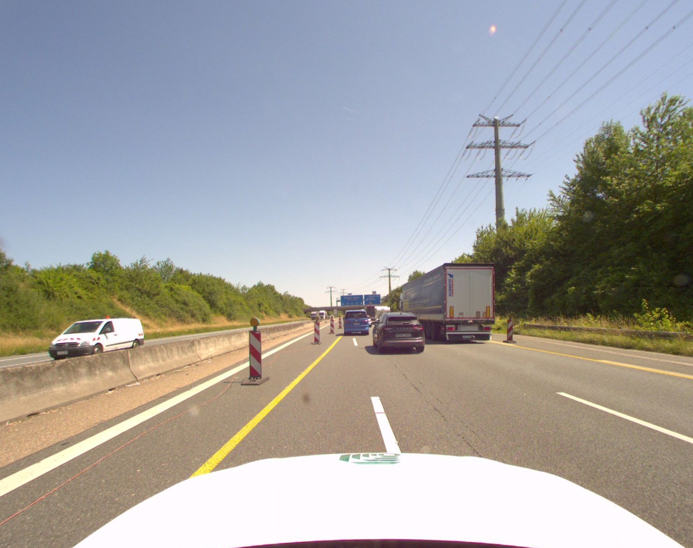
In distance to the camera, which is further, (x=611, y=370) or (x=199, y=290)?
(x=199, y=290)

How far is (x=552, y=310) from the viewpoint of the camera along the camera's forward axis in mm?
26987

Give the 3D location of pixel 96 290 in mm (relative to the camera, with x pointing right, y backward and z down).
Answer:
(-29032, -45337, 2138)

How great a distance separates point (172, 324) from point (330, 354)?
4951 cm

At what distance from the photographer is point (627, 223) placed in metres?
24.5

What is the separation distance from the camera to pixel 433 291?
2103 cm

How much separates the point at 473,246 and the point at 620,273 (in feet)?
118

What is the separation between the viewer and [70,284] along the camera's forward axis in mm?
42324

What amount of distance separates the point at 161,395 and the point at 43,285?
1721 inches

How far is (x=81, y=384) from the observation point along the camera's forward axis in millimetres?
7436

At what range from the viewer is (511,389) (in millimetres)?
7039

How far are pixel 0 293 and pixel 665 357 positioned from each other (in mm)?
43835

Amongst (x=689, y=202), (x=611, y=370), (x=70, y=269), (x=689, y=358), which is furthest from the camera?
(x=70, y=269)

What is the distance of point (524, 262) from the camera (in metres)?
36.4

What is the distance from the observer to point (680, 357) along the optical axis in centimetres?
1146

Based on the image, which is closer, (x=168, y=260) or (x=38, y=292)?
(x=38, y=292)

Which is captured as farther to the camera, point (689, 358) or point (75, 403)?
point (689, 358)

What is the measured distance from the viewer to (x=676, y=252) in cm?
1991

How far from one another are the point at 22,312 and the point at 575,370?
3962 cm

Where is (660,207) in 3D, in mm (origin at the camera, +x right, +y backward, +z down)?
(17171, -20084, -3558)

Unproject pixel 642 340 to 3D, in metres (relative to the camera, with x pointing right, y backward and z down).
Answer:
(11.85, -14.20, 2.63)

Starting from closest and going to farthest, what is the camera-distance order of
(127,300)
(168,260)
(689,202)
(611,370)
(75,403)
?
(75,403), (611,370), (689,202), (127,300), (168,260)

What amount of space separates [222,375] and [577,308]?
23.7 m
